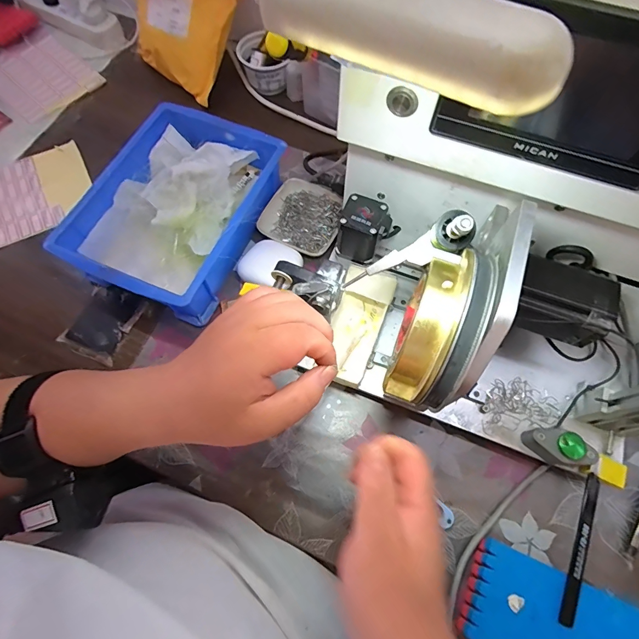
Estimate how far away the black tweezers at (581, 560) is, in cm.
33.4
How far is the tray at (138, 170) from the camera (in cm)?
46.0
